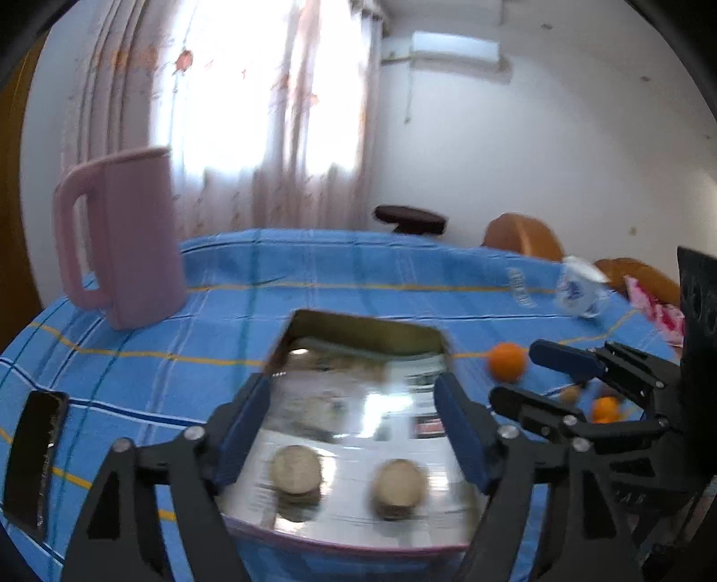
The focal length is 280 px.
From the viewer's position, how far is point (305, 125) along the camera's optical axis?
4.342 ft

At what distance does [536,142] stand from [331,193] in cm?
193.2

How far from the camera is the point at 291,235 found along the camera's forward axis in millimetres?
424

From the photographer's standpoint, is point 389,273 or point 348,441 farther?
point 389,273

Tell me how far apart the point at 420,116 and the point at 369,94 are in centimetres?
52.7

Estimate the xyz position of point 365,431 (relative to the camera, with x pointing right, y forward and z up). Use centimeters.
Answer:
(1.1, 19.6, -9.6)

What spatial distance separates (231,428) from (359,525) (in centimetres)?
11.6

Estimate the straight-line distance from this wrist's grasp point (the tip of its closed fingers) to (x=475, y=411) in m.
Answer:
0.063

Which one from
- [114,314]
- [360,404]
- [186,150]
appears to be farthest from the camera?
[186,150]

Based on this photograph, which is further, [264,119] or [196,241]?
[264,119]

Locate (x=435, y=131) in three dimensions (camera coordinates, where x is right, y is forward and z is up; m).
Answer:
(0.779, 2.061, 1.604)

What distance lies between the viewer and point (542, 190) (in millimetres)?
1888

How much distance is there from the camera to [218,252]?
39.0 centimetres

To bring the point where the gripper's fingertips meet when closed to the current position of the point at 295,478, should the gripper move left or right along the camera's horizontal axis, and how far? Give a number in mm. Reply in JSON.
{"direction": "left", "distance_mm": 30}

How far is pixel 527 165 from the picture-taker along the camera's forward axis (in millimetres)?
1850

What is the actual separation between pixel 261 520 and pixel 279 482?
35 mm

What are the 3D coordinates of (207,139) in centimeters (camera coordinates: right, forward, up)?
(-57.8, 84.2, 67.5)

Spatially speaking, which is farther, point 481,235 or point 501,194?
point 481,235

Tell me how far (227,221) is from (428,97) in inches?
85.18

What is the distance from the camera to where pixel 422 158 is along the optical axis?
7.281 feet

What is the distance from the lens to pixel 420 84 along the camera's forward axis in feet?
6.149

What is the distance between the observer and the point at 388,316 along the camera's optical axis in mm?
348

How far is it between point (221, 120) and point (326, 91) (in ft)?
3.032

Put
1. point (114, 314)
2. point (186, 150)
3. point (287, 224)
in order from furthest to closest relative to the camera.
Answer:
1. point (287, 224)
2. point (186, 150)
3. point (114, 314)

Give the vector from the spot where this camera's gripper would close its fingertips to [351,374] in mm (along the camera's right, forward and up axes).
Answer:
(1, 120, -29)

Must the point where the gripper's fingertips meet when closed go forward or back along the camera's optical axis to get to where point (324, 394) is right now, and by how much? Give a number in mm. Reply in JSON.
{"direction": "forward", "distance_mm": 95}

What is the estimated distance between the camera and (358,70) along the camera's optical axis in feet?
5.195
